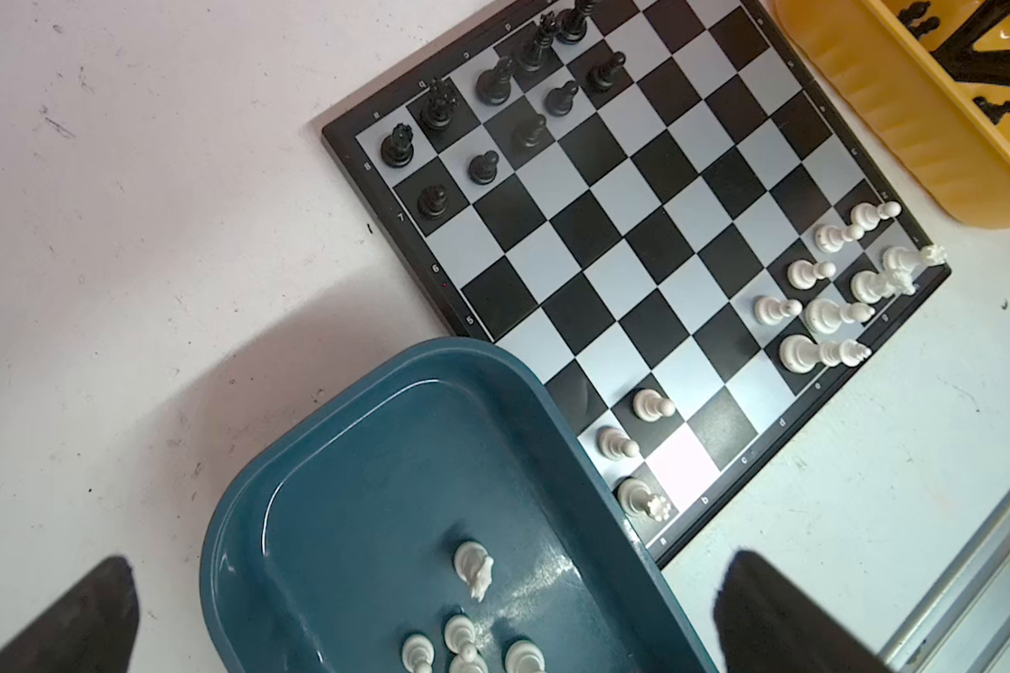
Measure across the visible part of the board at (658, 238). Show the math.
Physical size ≈ 28.5 cm
Opposite edges: (495, 11), (796, 431)
Size in pixels = sqrt((796 - 495)^2 + (431 - 11)^2) = 517 px
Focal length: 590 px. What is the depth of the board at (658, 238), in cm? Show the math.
Depth = focal length * physical size / size in pixels = 590 * 28.5 / 517 = 32.5 cm
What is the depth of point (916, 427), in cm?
36.6
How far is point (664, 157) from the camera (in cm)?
34.8
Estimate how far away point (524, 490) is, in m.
0.315
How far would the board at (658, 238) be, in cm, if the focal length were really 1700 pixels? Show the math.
Depth = focal length * physical size / size in pixels = 1700 * 28.5 / 517 = 93.7 cm
